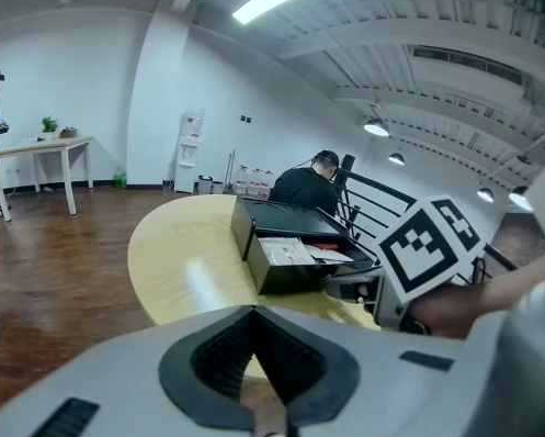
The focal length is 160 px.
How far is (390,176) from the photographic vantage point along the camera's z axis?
496.1 cm

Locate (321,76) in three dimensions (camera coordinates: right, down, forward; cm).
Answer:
(116.9, -313.1, 300.7)

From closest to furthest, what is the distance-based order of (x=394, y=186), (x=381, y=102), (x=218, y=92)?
(x=218, y=92) < (x=381, y=102) < (x=394, y=186)

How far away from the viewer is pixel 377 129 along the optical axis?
104.61 inches

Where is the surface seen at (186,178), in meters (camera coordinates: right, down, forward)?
(-1.279, -0.618, 2.263)

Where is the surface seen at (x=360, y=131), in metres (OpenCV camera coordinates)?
(2.903, -2.825, 4.837)

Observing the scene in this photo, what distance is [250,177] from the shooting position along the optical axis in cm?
314.8

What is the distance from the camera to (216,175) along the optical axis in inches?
111.36

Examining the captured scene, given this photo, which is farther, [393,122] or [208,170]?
[393,122]

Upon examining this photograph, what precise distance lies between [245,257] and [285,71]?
3726mm

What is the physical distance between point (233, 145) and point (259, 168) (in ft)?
2.485

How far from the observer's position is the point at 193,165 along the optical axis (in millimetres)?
2223

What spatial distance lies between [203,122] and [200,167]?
2.432 ft

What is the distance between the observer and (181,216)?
0.373m

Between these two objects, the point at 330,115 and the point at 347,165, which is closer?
the point at 347,165

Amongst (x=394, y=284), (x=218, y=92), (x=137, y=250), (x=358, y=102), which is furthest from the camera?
(x=358, y=102)

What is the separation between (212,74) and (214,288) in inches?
118.64

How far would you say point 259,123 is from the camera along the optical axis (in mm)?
2874

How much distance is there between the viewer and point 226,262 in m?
0.276

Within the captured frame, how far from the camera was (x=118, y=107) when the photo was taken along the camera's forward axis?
1.422 meters

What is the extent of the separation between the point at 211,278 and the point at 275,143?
136.79 inches

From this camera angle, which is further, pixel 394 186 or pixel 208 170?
pixel 394 186

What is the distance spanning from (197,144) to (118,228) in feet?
5.161
